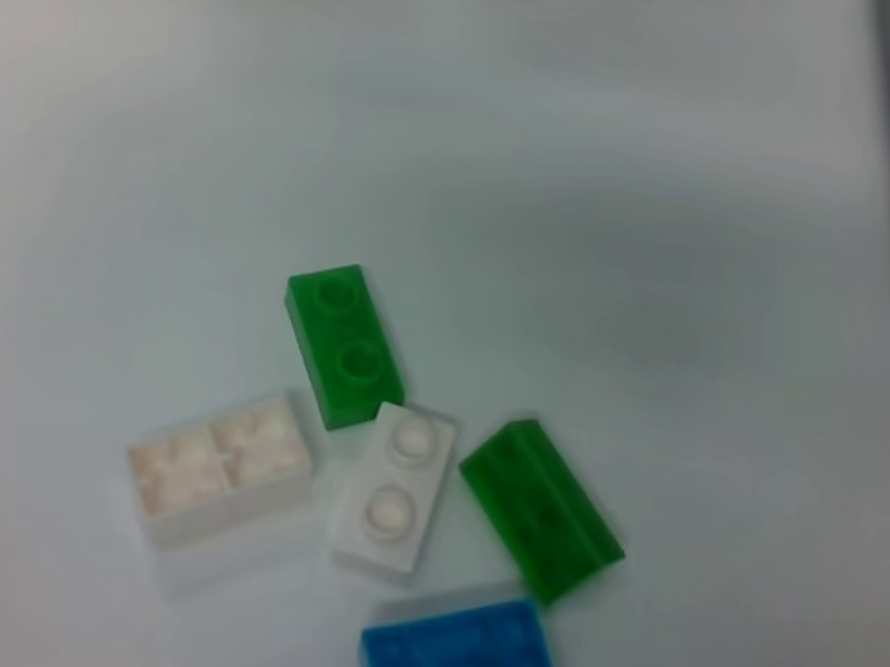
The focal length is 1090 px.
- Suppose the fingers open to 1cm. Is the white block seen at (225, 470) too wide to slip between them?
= Yes.
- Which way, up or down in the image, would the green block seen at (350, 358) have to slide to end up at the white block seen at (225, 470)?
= down
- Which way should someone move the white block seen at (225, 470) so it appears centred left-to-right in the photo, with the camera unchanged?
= right
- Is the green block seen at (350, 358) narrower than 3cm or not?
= Yes.
